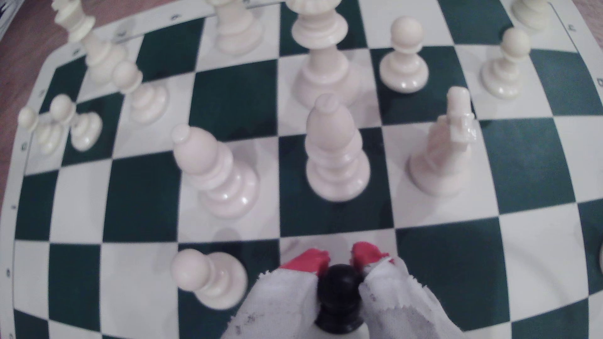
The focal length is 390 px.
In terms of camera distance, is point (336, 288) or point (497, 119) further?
point (497, 119)

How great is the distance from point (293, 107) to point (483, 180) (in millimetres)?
74

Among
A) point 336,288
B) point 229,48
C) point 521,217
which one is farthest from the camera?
point 229,48

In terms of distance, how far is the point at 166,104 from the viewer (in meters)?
0.149

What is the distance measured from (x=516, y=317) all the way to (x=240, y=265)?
0.093m

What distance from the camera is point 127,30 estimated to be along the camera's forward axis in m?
0.177

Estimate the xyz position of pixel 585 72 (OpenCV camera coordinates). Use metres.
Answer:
(0.130, -0.051, 0.135)

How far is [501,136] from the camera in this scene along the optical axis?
0.128 metres

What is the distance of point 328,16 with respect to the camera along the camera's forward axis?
4.01 inches

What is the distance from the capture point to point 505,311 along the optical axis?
105 millimetres

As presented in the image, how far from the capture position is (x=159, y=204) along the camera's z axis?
0.133 metres

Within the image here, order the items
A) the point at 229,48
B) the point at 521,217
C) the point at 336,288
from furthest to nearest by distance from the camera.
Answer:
the point at 229,48
the point at 521,217
the point at 336,288

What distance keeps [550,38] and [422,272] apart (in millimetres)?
132

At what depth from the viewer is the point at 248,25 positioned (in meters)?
0.148

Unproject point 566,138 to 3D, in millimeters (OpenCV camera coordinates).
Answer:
(101, -16, 124)

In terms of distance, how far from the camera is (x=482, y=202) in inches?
4.73

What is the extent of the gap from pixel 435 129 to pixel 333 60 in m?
0.041

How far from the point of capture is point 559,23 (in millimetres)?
148

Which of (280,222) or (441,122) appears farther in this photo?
(280,222)

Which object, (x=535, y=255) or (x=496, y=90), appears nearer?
(x=535, y=255)

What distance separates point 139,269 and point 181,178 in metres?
0.038

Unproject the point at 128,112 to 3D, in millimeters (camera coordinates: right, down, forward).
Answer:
(-84, -29, 153)

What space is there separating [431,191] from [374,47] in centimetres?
6.6
